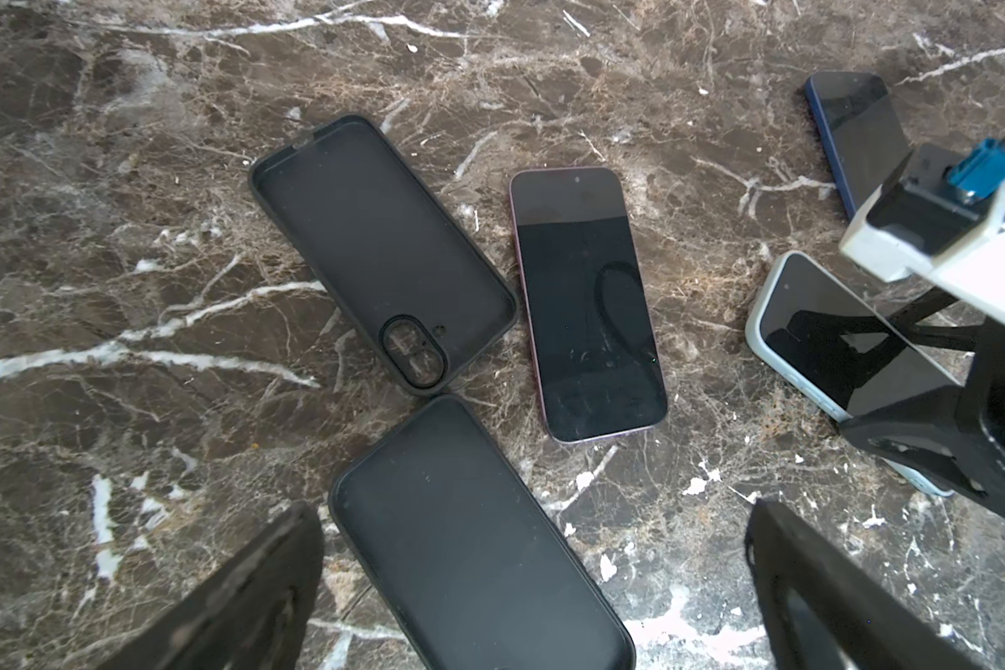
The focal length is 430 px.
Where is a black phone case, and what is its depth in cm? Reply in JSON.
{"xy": [398, 263], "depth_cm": 23.3}
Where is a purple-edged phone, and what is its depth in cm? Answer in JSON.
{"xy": [590, 325], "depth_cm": 24.0}
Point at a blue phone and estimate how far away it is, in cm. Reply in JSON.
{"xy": [863, 135], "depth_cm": 32.4}
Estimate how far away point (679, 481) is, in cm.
23.2
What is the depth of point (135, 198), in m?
0.218
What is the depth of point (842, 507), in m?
0.246
